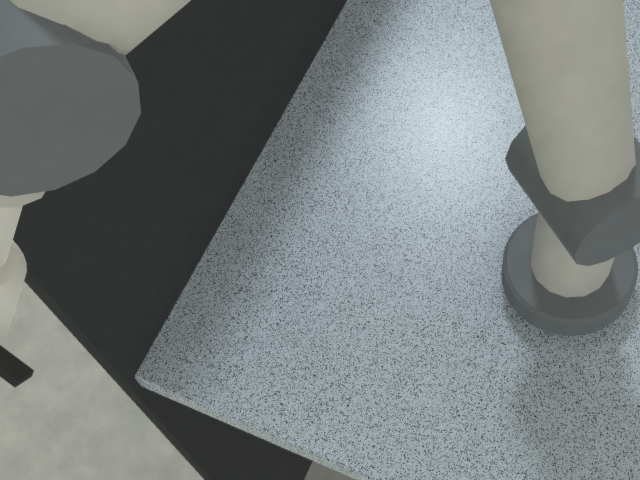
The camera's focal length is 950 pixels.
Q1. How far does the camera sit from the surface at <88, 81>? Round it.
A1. That's 17 inches.

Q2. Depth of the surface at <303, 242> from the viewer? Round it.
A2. The camera is 40 inches from the surface at <303, 242>.

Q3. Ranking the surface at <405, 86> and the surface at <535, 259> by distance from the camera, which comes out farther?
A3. The surface at <405, 86> is the more distant one.

